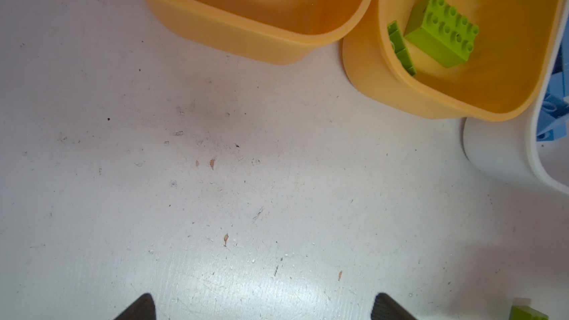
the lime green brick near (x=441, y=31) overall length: 0.070 m
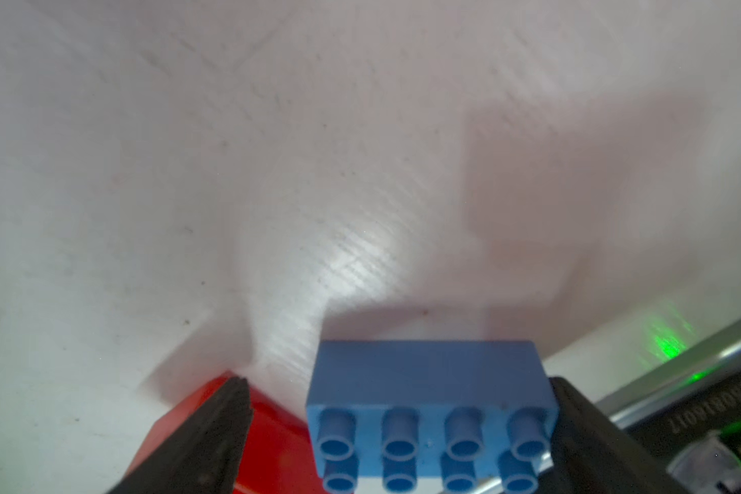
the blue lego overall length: 0.062 m
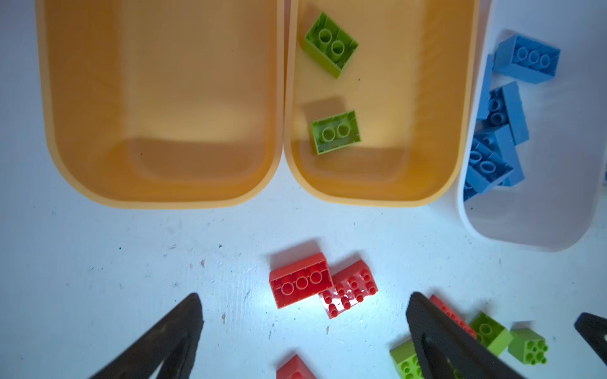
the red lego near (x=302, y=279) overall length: 0.064 m
